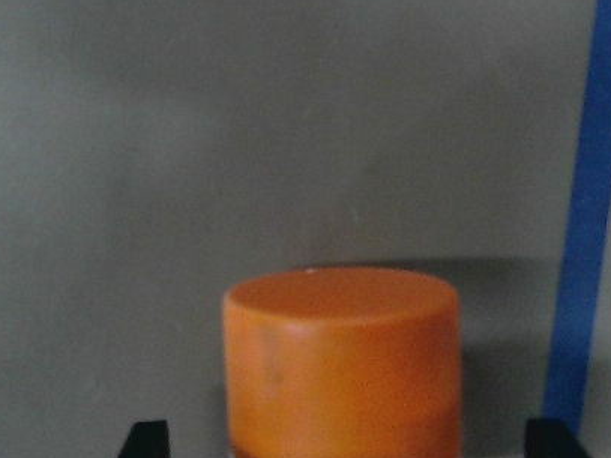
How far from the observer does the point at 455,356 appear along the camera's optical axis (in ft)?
0.450

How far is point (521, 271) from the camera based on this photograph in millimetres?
164

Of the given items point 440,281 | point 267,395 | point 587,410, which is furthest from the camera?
point 587,410

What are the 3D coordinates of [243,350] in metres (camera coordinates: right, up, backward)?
(-0.011, -0.022, -0.130)

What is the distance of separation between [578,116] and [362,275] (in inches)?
2.45

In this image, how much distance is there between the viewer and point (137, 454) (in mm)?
135

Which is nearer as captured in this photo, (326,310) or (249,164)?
(326,310)

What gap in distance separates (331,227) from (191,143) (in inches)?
1.44

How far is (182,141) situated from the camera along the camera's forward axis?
152 millimetres

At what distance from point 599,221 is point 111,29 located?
11.9 centimetres

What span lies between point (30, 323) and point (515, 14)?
0.422 feet

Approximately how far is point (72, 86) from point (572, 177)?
11.5 centimetres

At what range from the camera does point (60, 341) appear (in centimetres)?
15.7

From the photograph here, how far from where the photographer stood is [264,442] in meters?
0.127

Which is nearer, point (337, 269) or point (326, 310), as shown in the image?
point (326, 310)

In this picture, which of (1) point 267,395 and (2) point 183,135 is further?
(2) point 183,135

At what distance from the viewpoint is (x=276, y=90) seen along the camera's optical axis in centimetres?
15.2

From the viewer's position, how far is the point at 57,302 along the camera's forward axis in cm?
15.6

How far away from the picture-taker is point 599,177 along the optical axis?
162mm

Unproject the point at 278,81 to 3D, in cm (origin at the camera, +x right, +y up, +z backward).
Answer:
(-0.6, 3.2, -15.1)

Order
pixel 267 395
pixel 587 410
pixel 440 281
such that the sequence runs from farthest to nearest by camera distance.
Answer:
pixel 587 410, pixel 440 281, pixel 267 395

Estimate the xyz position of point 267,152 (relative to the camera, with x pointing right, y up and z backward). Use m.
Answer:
(-0.008, 0.017, -0.154)

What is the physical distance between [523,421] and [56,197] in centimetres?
12.0
